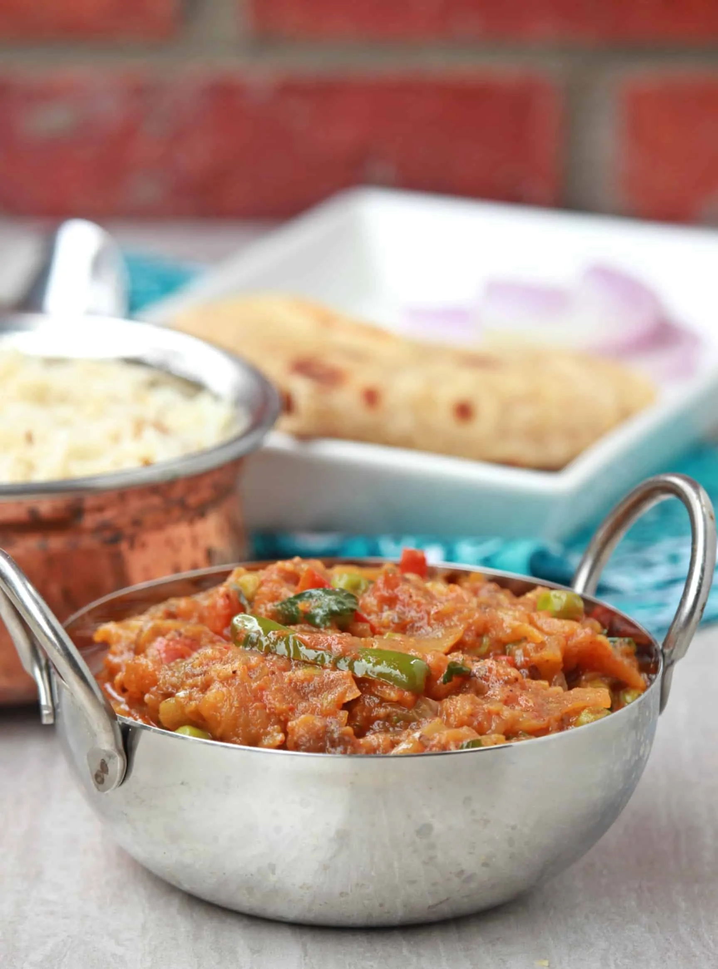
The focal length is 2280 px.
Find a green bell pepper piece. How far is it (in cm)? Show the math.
Position in the image: (354, 663)
Edge pixels: (232, 628), (425, 678)
Size in the image = sqrt((425 - 232)**2 + (678 - 628)**2) = 199 px
Real size ~ 4.5 cm
Distance = focal length * real size / size in the image = 2280 * 4.5 / 199 = 51.6 cm
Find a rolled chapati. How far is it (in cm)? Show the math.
Position in the image: (424, 384)
Edge pixels: (176, 326), (649, 403)
Size in the image = sqrt((649 - 176)**2 + (403 - 326)**2) = 479 px
Real size ~ 15.5 cm
Distance = focal length * real size / size in the image = 2280 * 15.5 / 479 = 73.8 cm
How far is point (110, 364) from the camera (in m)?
0.693
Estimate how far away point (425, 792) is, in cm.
48.5
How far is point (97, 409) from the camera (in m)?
0.652
